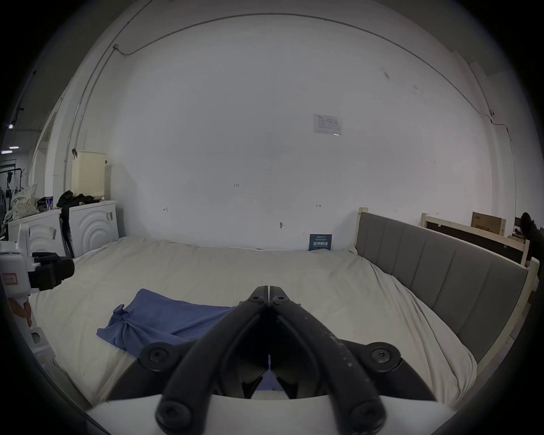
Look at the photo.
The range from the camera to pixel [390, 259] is 65.8 cm.
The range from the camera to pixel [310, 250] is 120.2 cm.
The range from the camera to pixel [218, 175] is 113.2 cm.
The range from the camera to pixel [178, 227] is 119.4 cm.
